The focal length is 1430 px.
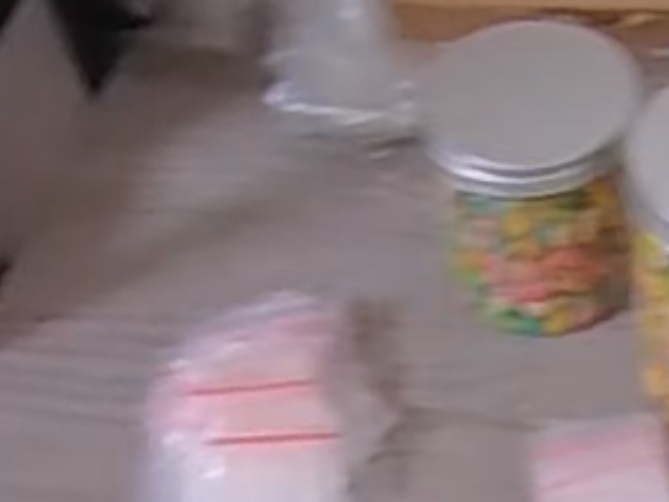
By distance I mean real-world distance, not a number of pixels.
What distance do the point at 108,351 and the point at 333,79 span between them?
169 mm

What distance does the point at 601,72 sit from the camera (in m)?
0.583

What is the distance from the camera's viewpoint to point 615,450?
22.16 inches

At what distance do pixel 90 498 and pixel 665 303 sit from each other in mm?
251

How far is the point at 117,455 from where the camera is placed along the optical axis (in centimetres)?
61.9

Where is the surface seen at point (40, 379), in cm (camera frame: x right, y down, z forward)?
(-12.8, 5.7, 65.8)

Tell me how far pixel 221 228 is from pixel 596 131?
0.693 feet

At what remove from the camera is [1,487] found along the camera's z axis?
2.057 feet

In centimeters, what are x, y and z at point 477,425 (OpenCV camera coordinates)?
(6.0, 7.3, 60.0)

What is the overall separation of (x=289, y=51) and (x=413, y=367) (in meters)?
0.176

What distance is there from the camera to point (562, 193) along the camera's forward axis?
22.78 inches

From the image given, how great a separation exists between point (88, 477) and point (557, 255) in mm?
217

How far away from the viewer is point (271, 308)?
0.636 meters

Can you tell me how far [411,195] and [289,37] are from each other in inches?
4.09

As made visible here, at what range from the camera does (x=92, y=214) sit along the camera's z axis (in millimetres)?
759

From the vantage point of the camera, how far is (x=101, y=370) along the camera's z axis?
653 millimetres

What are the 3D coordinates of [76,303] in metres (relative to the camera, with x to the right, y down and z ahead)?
(-0.118, 0.025, 0.692)

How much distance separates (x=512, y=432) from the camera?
0.593m
